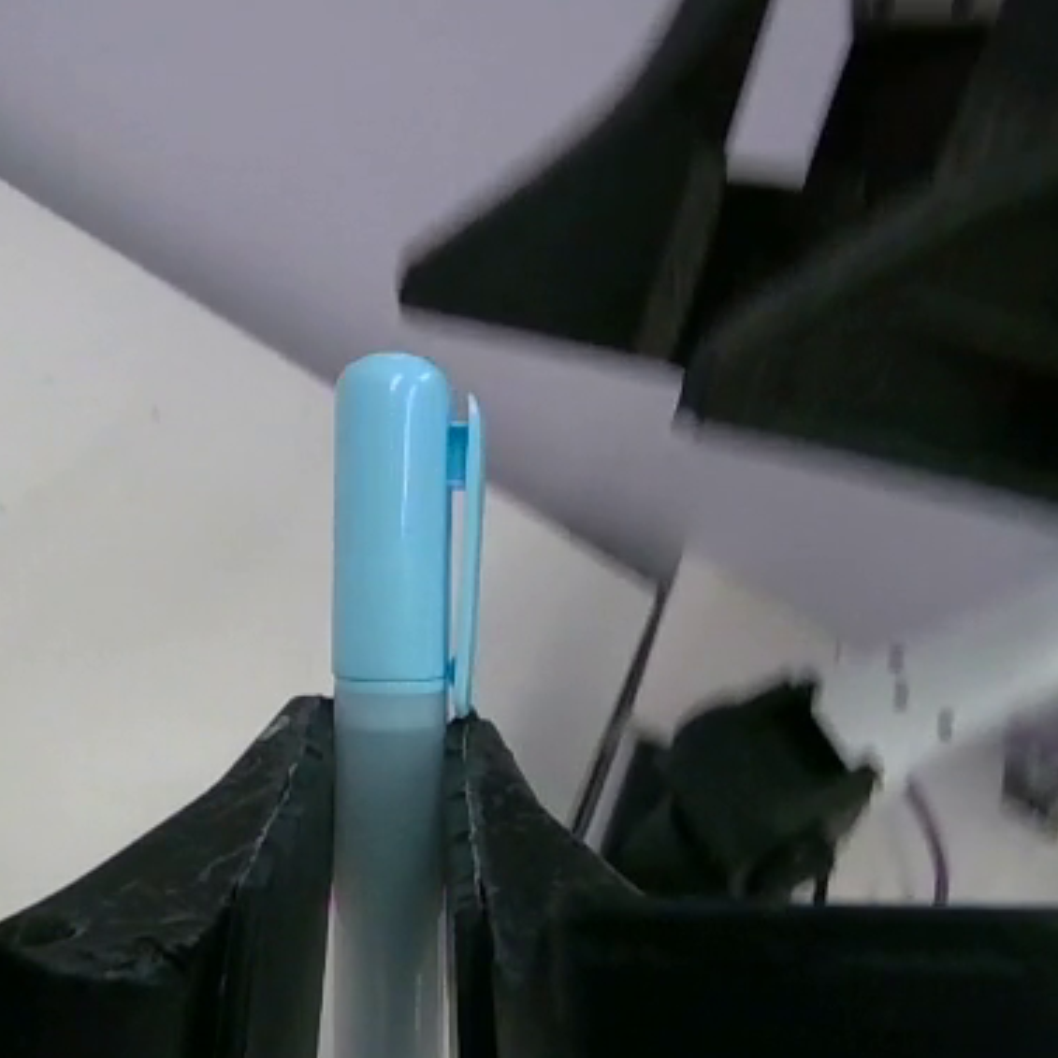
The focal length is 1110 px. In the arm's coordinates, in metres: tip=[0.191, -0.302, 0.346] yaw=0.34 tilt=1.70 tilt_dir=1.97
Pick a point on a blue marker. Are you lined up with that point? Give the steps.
Blue marker: pixel (408, 456)
Spot straight below the gripper: (390, 736)
Offset right in the image ≈ -0.014 m
Offset up in the image ≈ 0.009 m
Image right, in the arm's axes = (cos(yaw), sin(yaw)) = (cos(0.34), sin(0.34)) = (0.943, 0.333)
Image up, in the arm's axes = (-sin(yaw), cos(yaw)) = (-0.333, 0.943)
Move = offset right × image right + offset up × image up = -0.014 × (0.943, 0.333) + 0.009 × (-0.333, 0.943) = (-0.016, 0.004) m
Target = tip + move = (0.191, -0.302) + (-0.016, 0.004) = (0.175, -0.298) m
Distance to move = √((-0.016)² + 0.004²) = 0.016 m
Lined up (within 0.02 m)? 0.016 < 0.02, so yes
